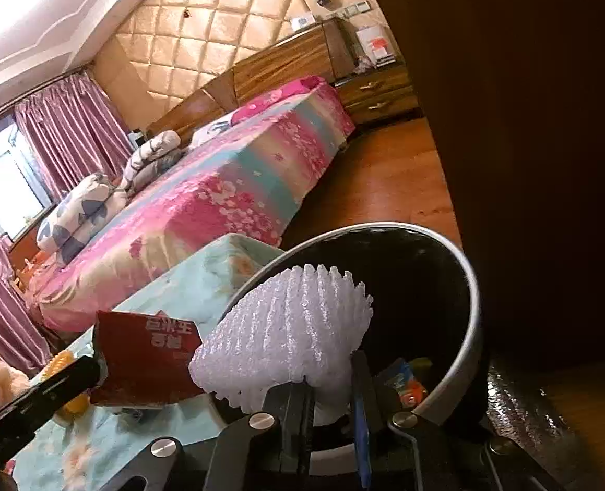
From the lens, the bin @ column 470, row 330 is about 0.142 m away.
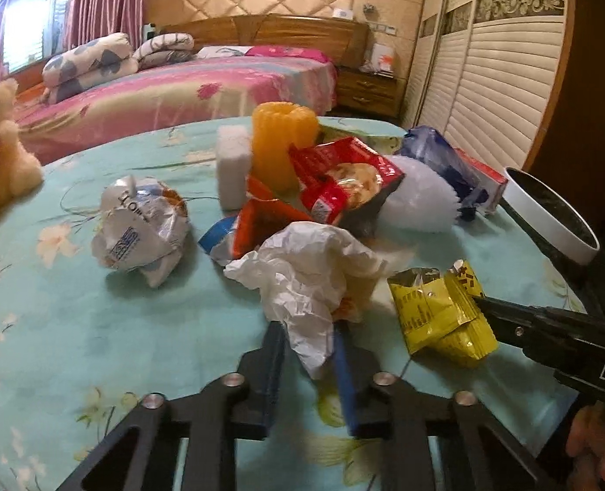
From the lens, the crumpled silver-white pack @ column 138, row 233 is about 0.157 m away.
